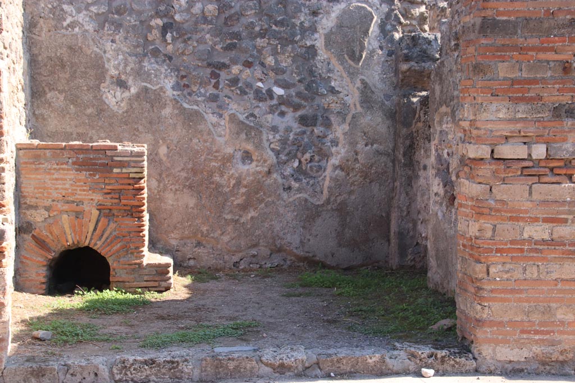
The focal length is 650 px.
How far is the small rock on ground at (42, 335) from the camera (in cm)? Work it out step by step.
Endpoints: (31, 334), (51, 336)
True size: about 14.6 cm
Size in pixels = sqrt((51 - 31)^2 + (336 - 334)^2) = 20 px
Depth = focal length * true size / size in pixels = 650 * 14.6 / 20 = 474.5 cm
